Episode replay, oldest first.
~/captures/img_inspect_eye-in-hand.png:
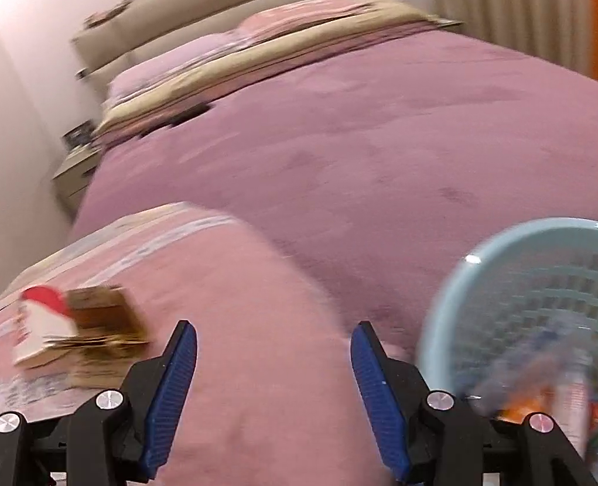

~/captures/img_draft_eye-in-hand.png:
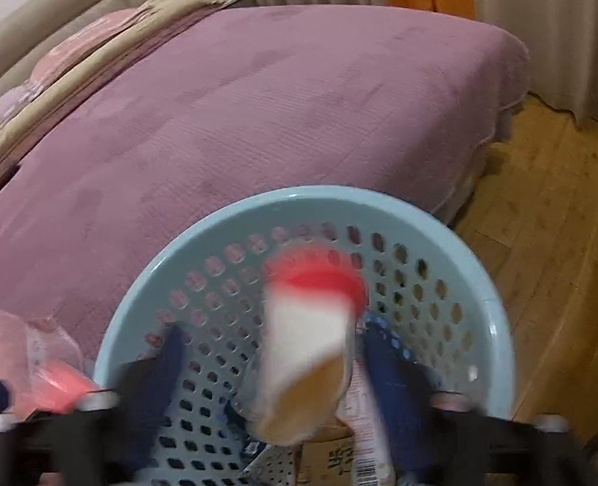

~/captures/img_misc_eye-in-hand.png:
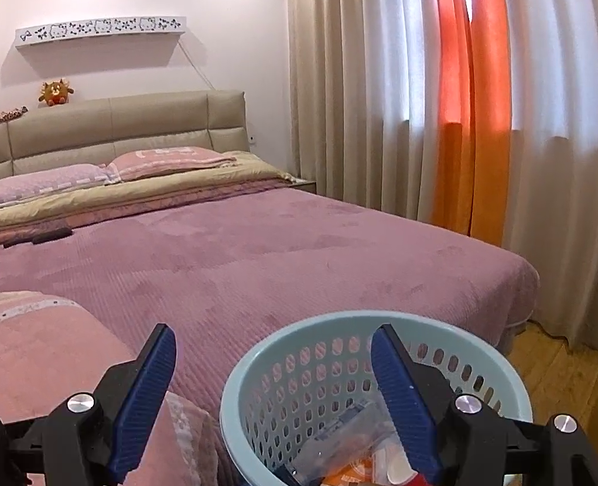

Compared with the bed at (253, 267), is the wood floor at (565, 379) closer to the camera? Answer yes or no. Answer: no
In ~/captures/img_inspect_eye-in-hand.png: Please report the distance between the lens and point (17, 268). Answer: about 135.4 cm
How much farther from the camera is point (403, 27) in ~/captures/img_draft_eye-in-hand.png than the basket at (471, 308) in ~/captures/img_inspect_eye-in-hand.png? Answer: 55.0 cm
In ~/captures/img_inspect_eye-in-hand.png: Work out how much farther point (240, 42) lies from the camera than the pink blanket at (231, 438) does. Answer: about 128.1 cm
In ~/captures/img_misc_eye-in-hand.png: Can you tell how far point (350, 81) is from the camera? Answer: about 215.6 cm
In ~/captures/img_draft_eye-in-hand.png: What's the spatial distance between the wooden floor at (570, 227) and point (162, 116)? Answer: about 125.1 cm
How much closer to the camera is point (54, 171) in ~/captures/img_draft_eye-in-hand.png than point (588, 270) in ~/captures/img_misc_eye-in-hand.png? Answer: 31.8 cm
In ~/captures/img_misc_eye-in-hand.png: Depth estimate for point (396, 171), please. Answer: about 206.2 cm
